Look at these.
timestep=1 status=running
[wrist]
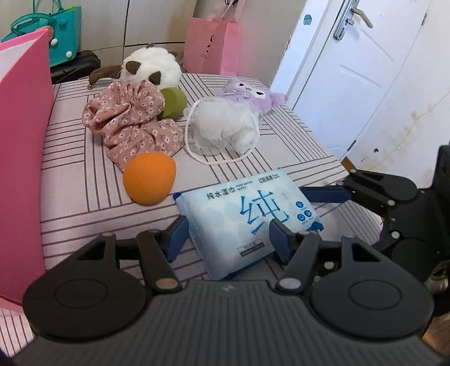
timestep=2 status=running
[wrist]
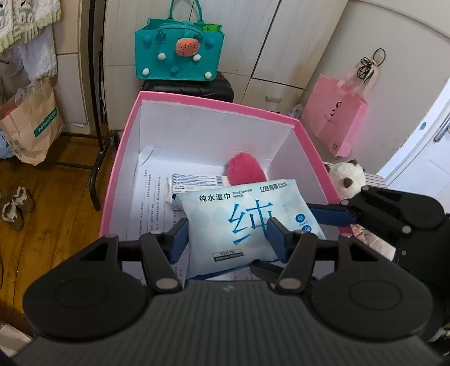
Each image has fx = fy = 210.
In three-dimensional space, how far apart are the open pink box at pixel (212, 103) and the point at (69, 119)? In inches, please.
Approximately 47.2 inches
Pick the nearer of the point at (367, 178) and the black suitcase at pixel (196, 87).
The point at (367, 178)
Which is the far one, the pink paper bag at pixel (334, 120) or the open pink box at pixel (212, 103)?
The pink paper bag
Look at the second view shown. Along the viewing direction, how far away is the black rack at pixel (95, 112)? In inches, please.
Approximately 27.2 inches
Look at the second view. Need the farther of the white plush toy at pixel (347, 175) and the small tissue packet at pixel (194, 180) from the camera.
The white plush toy
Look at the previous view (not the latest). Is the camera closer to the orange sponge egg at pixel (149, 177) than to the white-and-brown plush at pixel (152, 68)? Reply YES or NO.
YES
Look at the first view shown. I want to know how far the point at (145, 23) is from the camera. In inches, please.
Approximately 29.6 inches
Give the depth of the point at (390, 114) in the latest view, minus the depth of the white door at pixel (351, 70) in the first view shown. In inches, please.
-4.2 inches
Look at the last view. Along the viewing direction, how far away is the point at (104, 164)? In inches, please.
Approximately 38.4 inches
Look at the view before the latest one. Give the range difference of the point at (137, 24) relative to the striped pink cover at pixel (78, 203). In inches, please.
Approximately 23.0 inches
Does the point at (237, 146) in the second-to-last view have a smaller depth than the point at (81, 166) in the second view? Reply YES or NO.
YES
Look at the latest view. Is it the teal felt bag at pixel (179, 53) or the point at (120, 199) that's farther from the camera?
The teal felt bag at pixel (179, 53)
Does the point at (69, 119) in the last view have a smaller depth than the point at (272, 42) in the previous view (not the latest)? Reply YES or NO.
NO
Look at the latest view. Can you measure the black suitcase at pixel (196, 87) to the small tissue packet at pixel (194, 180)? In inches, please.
Approximately 22.5 inches
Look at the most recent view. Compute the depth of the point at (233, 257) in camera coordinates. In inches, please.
Approximately 5.9 inches
